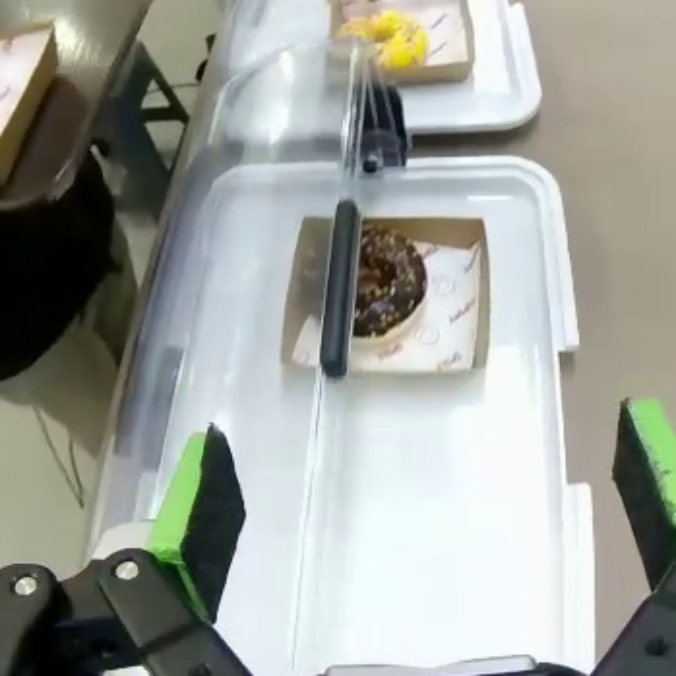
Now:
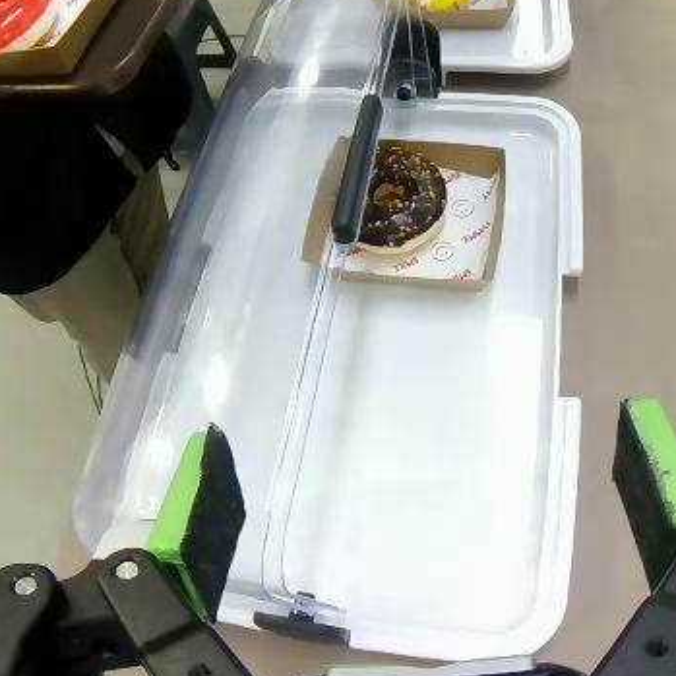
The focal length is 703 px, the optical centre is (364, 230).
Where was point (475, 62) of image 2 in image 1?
[441, 123]
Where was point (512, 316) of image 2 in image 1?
[507, 399]
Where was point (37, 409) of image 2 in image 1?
[13, 488]
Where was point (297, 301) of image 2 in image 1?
[279, 404]
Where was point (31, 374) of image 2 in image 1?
[3, 453]
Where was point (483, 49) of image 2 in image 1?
[447, 106]
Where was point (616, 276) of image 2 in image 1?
[612, 343]
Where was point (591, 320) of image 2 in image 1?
[591, 394]
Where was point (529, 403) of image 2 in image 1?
[537, 491]
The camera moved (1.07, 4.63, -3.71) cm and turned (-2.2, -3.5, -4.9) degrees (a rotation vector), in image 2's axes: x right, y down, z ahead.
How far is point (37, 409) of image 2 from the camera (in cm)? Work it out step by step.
In image 1: (13, 488)
Lens distortion: too large to triangulate
Depth by eye ≈ 147.1 cm
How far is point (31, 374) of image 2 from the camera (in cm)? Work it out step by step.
In image 1: (3, 453)
Lens distortion: too large to triangulate
Depth by eye ≈ 152.4 cm
